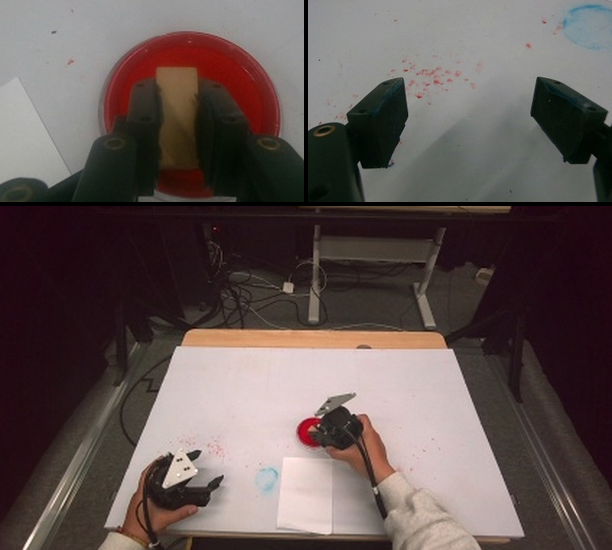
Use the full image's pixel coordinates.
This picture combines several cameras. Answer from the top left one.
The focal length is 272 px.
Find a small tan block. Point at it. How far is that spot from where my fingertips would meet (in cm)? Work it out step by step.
Where the fingertips would meet: pixel (174, 115), depth ≈ 11.2 cm
Small tan block: pixel (178, 110), depth ≈ 9.9 cm
Forward = object depth - fingertip depth = 9.9 - 11.2 = -1.3 cm
Right of the fingertips ≈ 0.0 cm
Down from the fingertips ≈ -0.3 cm
Straight-line distance = √(forward² + right² + down²) = √((-1.3)² + 0.0² + (-0.3)²) = 1.3 cm
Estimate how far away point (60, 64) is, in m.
0.142
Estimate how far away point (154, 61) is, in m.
0.128
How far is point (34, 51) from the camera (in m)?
0.145
